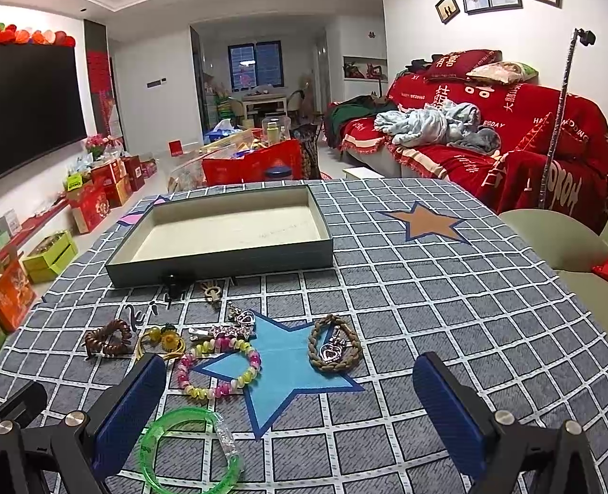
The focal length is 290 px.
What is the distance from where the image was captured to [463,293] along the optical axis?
0.295 metres

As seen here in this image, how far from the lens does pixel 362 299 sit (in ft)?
0.977

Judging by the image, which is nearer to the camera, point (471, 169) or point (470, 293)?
point (470, 293)

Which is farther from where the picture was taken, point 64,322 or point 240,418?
point 64,322

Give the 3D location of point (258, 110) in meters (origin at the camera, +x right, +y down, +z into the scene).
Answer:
(-0.918, -2.903, 5.708)

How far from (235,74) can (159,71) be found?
2021 millimetres

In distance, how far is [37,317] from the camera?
0.272 m

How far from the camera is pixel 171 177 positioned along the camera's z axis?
1.059 meters

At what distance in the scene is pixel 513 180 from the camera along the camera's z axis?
31.02 inches

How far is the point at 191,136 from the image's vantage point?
447.6cm

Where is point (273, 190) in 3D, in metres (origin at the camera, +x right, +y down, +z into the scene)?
(-0.052, -0.101, 0.510)

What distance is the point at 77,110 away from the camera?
209.6 cm

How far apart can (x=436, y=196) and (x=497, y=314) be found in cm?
35.0

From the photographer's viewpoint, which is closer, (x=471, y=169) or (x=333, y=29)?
(x=471, y=169)

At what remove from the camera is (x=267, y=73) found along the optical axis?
217.11 inches

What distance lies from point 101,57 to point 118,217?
2.501 m

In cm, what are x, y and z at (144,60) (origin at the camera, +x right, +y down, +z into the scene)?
(-255.9, -317.9, 361.6)

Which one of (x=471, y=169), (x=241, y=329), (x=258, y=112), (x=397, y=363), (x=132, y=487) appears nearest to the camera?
(x=132, y=487)

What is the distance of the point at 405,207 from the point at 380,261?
0.643 feet

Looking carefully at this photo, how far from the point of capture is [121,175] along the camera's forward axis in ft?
7.817

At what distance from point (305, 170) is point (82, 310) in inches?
37.44

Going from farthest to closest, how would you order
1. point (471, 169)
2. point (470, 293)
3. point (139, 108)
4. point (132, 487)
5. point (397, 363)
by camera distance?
point (139, 108), point (471, 169), point (470, 293), point (397, 363), point (132, 487)

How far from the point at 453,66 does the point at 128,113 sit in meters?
4.670
